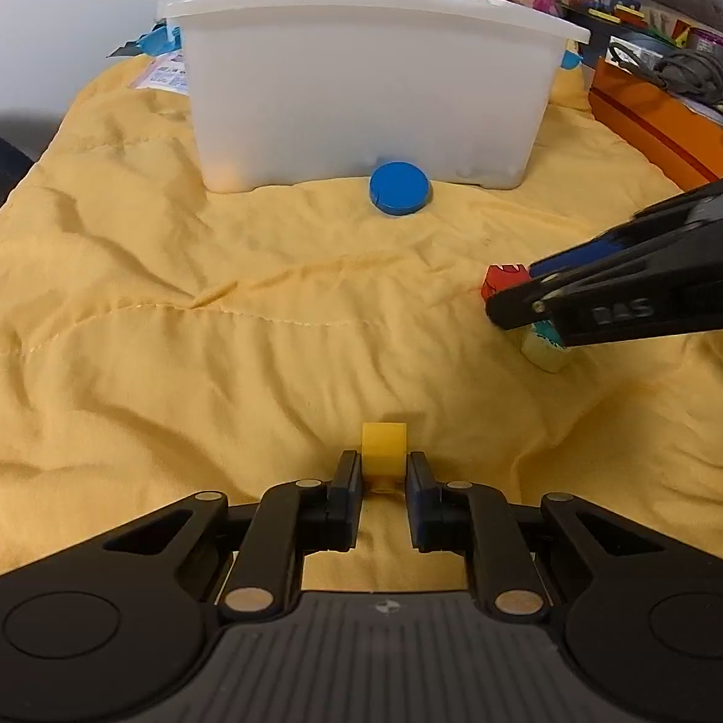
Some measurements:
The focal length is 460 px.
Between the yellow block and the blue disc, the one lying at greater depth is the blue disc.
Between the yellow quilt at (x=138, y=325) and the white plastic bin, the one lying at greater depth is the white plastic bin.
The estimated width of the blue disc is 1.6 in.
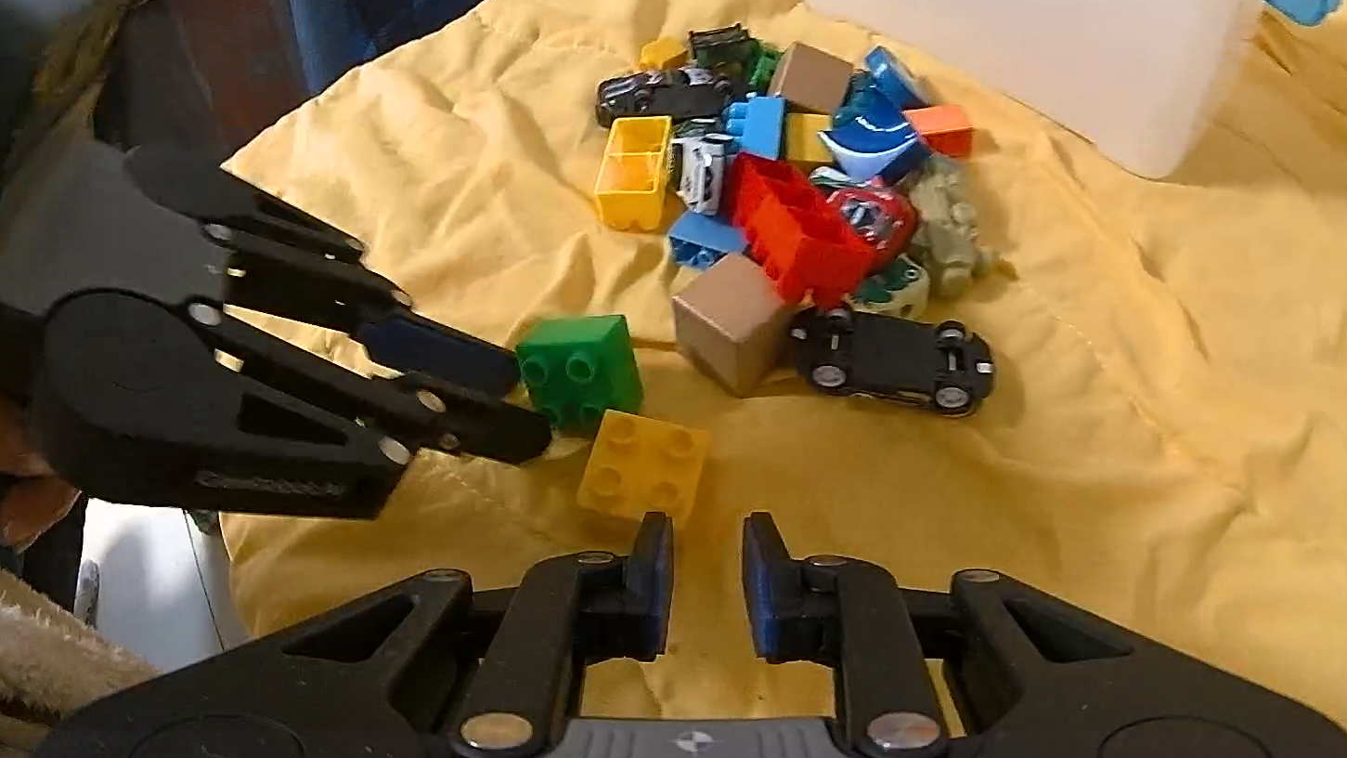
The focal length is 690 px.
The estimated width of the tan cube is 1.5 in.
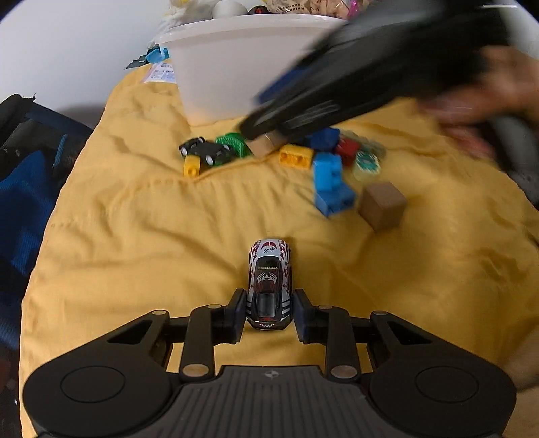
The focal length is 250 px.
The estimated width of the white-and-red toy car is 1.0 in.
